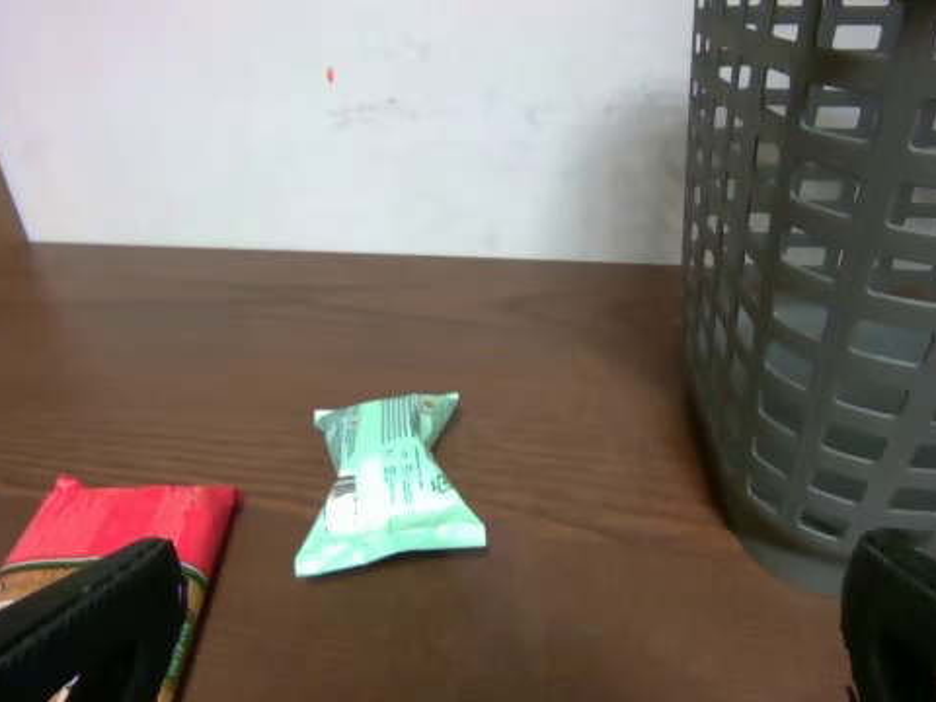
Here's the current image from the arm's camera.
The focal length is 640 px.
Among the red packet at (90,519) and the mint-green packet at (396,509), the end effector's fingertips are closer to the mint-green packet.
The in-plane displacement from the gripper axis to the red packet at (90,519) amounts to 185 mm left and 131 mm down.
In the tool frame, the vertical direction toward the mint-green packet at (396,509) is down.
